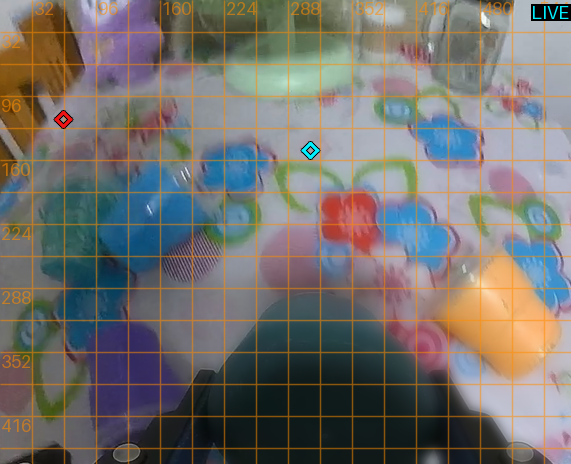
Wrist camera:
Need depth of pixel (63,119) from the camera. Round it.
~18 inches
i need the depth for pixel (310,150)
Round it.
~14 inches
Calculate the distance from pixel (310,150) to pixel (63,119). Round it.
~15 inches
